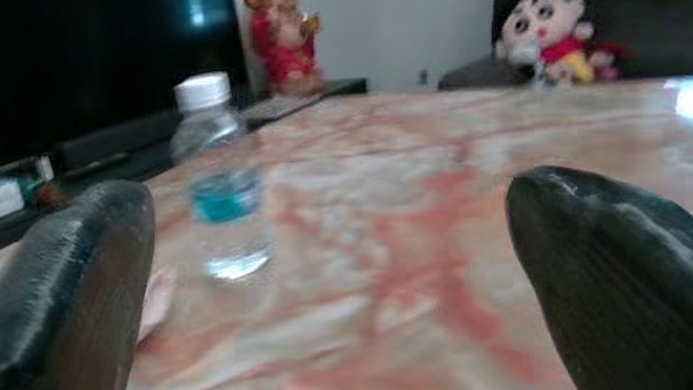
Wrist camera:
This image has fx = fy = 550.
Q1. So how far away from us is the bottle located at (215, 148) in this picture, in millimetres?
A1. ~361 millimetres.

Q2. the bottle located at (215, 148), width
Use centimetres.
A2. ~5.0 centimetres.

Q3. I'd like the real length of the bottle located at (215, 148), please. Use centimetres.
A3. ~13.9 centimetres.

